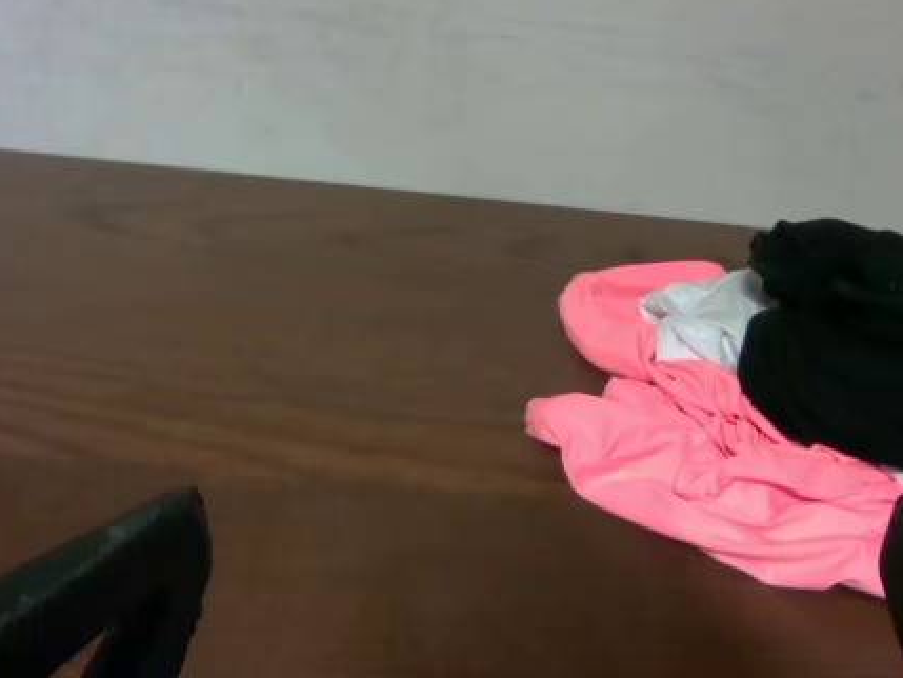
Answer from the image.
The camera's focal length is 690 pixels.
Looking through the camera, the white garment seen at 699,312 is about 0.41 m away.
From the end effector fingertips to the black garment seen at 895,371 it is 0.28 m.
In this image, the depth of the pink garment seen at 680,460 is roughly 0.32 m.
